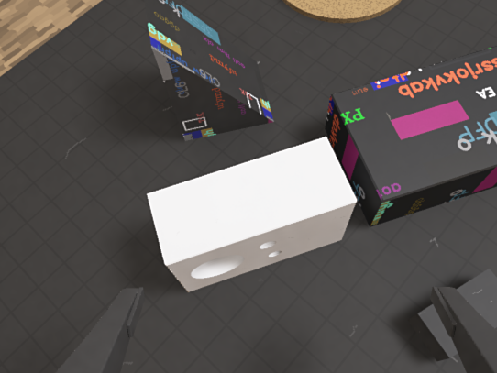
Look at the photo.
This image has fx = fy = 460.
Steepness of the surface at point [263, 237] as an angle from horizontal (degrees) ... 87
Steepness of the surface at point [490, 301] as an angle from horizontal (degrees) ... 0
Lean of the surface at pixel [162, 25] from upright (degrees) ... 34
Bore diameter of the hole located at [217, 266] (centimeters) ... 2.6
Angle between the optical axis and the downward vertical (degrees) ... 25
